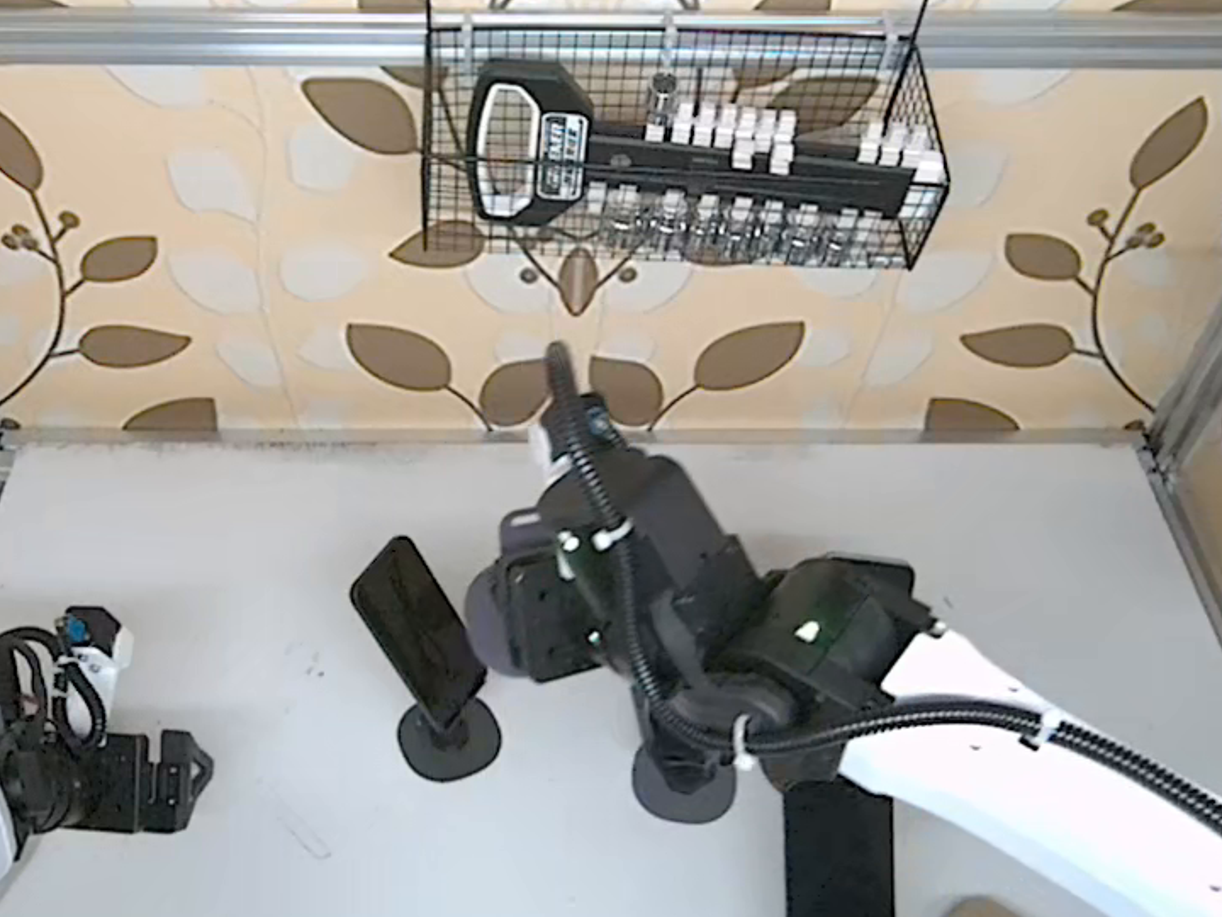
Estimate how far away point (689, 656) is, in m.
0.545
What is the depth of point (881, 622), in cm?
52.7
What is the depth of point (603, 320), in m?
1.163
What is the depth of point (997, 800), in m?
0.478
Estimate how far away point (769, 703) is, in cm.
50.9
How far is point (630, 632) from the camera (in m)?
0.548
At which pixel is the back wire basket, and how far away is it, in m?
(734, 119), 0.825 m
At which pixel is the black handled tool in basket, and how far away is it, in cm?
(538, 151), 85.8 cm
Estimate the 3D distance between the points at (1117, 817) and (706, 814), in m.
0.522
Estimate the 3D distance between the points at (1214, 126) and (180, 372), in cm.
91.6
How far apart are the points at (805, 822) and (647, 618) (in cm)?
33.9
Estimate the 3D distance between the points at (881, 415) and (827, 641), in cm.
76.9
